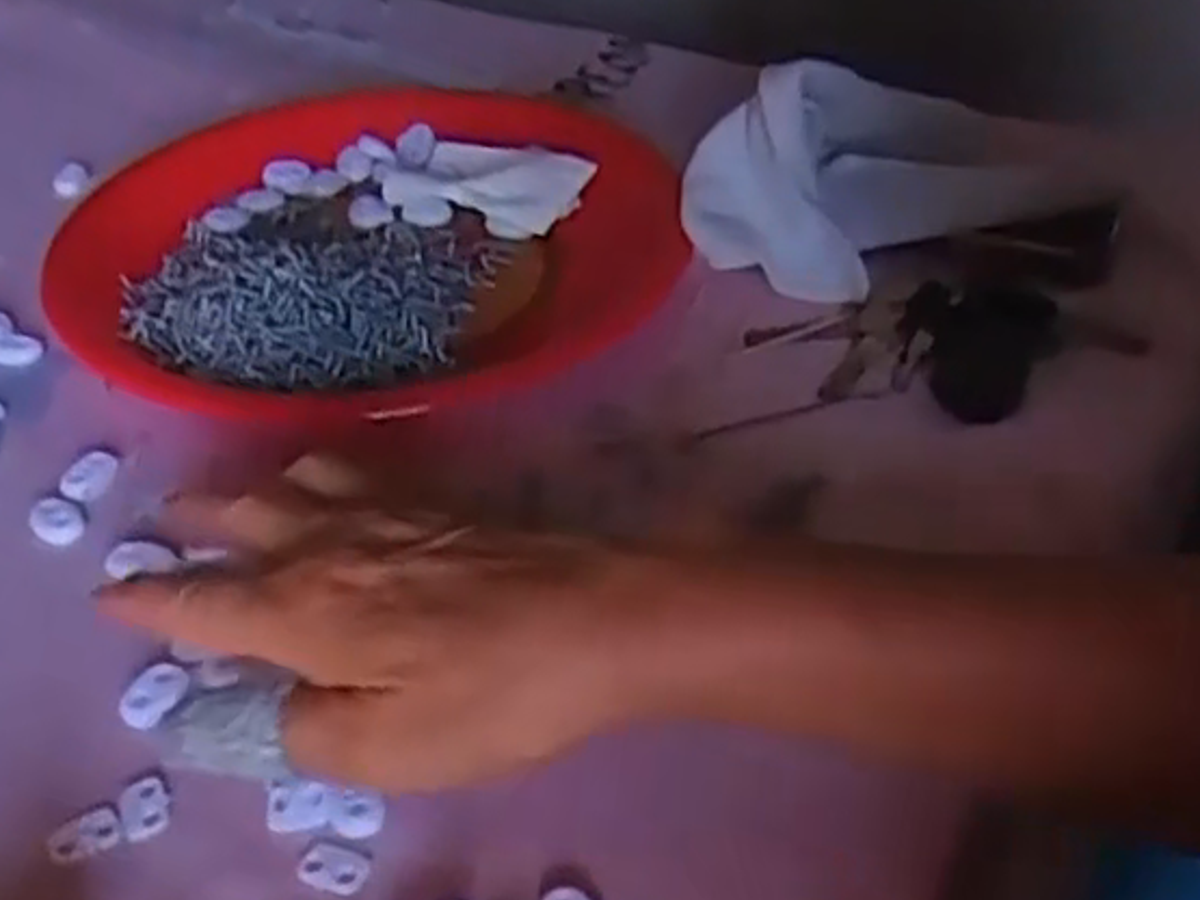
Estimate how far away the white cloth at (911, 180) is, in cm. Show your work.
Opposite edges: (745, 99), (1080, 206)
Actual span ≈ 14.7 cm
Apparent span = √((1080 − 745)² + (206 − 99)²) = 352 px
Focal length ≈ 1380 px
Distance = focal length × actual span / apparent span = 1380 × 14.7 / 352 = 57.6 cm
